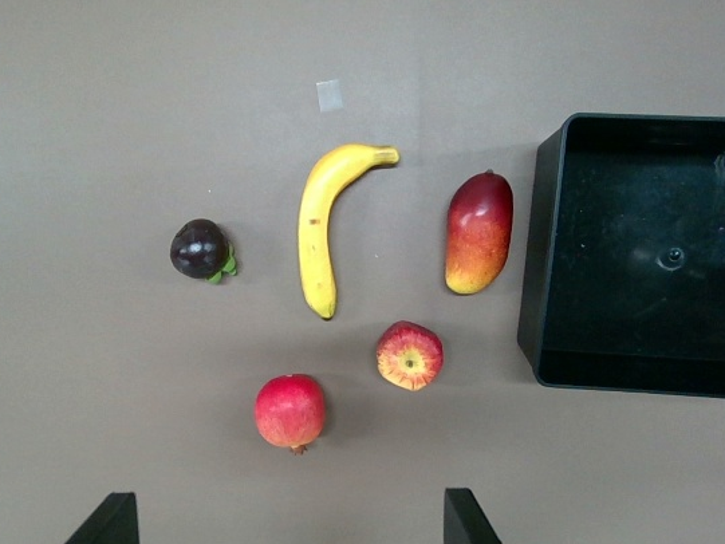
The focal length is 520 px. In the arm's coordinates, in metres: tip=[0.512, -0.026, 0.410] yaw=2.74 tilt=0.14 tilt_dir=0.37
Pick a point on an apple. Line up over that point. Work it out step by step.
Apple: pixel (410, 357)
Spot straight below the gripper: (356, 291)
Offset right in the picture ≈ 0.057 m
Offset up in the picture ≈ -0.056 m
Picture right, in the arm's axes = (cos(yaw), sin(yaw)) = (cos(2.74), sin(2.74)) = (-0.920, 0.391)
Picture up, in the arm's axes = (-sin(yaw), cos(yaw)) = (-0.391, -0.920)
Move = offset right × picture right + offset up × picture up = 0.057 × (-0.920, 0.391) + (-0.056) × (-0.391, -0.920) = (-0.031, 0.074) m
New position = tip + move = (0.512, -0.026) + (-0.031, 0.074) = (0.481, 0.048) m
Length of the move = √((-0.031)² + 0.074²) = 0.080 m
Lined up before the move (within 0.02 m)? 0.080 ≥ 0.02, so no
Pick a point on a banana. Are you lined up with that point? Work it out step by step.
Banana: pixel (320, 227)
Spot straight below the gripper: (356, 291)
Offset right in the picture ≈ -0.033 m
Offset up in the picture ≈ 0.072 m
Picture right, in the arm's axes = (cos(yaw), sin(yaw)) = (cos(2.74), sin(2.74)) = (-0.920, 0.391)
Picture up, in the arm's axes = (-sin(yaw), cos(yaw)) = (-0.391, -0.920)
Move = offset right × picture right + offset up × picture up = -0.033 × (-0.920, 0.391) + 0.072 × (-0.391, -0.920) = (0.002, -0.079) m
New position = tip + move = (0.512, -0.026) + (0.002, -0.079) = (0.514, -0.105) m
Length of the move = √(0.002² + (-0.079)²) = 0.079 m
Lined up (within 0.02 m)? 0.079 ≥ 0.02, so no
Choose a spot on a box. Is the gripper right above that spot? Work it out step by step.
Box: pixel (543, 245)
Spot straight below the gripper: (356, 291)
Offset right in the picture ≈ 0.177 m
Offset up in the picture ≈ 0.054 m
Picture right, in the arm's axes = (cos(yaw), sin(yaw)) = (cos(2.74), sin(2.74)) = (-0.920, 0.391)
Picture up, in the arm's axes = (-sin(yaw), cos(yaw)) = (-0.391, -0.920)
Move = offset right × picture right + offset up × picture up = 0.177 × (-0.920, 0.391) + 0.054 × (-0.391, -0.920) = (-0.184, 0.020) m
New position = tip + move = (0.512, -0.026) + (-0.184, 0.020) = (0.328, -0.006) m
Length of the move = √((-0.184)² + 0.020²) = 0.185 m
Lined up (within 0.02 m)? 0.185 ≥ 0.02, so no
